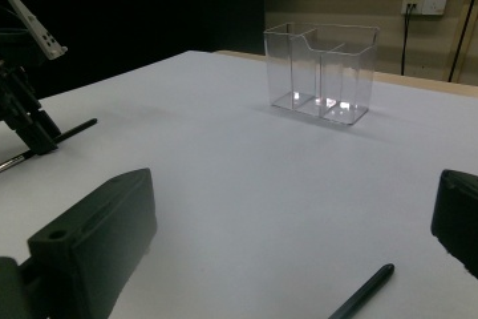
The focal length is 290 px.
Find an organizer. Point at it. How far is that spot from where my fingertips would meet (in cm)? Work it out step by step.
Where the fingertips would meet: at (289, 175), depth: about 11.2 cm
Organizer: at (320, 55), depth: about 32.4 cm
Ahead = object depth - fingertip depth = 32.4 - 11.2 = 21.2 cm
Right of the fingertips: about 5.2 cm
Down from the fingertips: about -12.3 cm
Straight-line distance = sqrt(ahead^2 + right^2 + down^2) = sqrt(21.2^2 + 5.2^2 + (-12.3)^2) = 25.1 cm
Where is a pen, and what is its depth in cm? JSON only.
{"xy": [367, 290], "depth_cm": 17.6}
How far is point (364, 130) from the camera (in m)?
0.339
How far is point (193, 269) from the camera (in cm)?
20.4
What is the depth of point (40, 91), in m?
0.787
